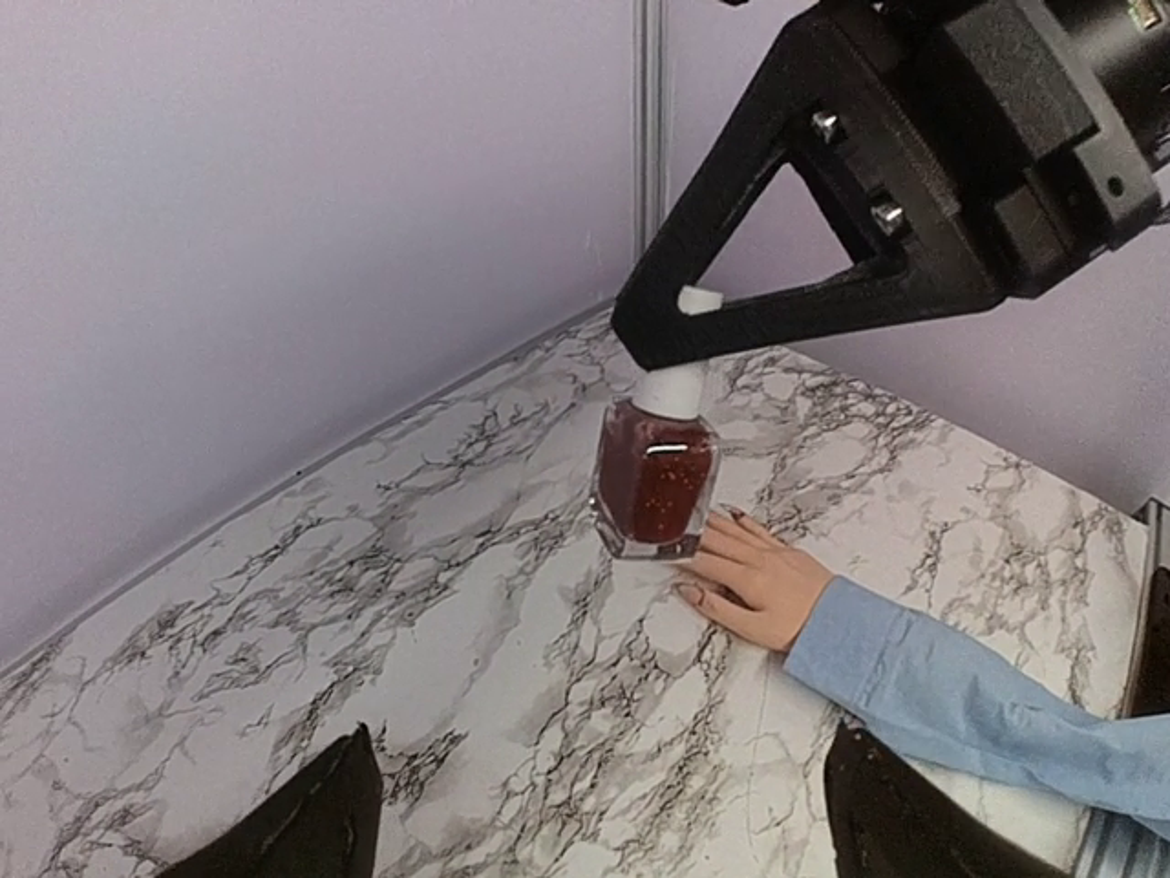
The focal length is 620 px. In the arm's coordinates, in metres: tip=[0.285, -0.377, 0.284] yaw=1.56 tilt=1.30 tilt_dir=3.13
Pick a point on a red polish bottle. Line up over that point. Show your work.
Red polish bottle: pixel (653, 480)
Going straight down, the gripper lands: below the image
Error right in the image ≈ 0.012 m
Error up in the image ≈ 0.063 m
Image right, in the arm's axes = (cos(yaw), sin(yaw)) = (cos(1.56), sin(1.56)) = (0.011, 1.000)
Image up, in the arm's axes = (-sin(yaw), cos(yaw)) = (-1.000, 0.011)
Move = error right · image right + error up · image up = 0.012 · (0.011, 1.000) + 0.063 · (-1.000, 0.011) = (-0.063, 0.013) m
New position = tip + move = (0.285, -0.377) + (-0.063, 0.013) = (0.222, -0.364) m
Distance to move = √((-0.063)² + 0.013²) = 0.064 m
Lined up already (within 0.02 m)? 0.064 ≥ 0.02, so no
